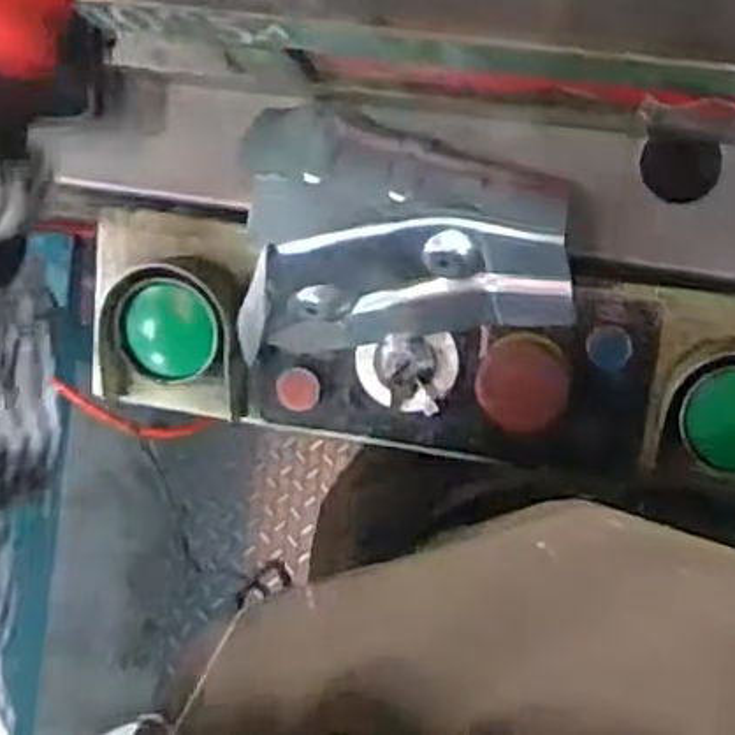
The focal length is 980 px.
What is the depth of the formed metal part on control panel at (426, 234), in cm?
60.6
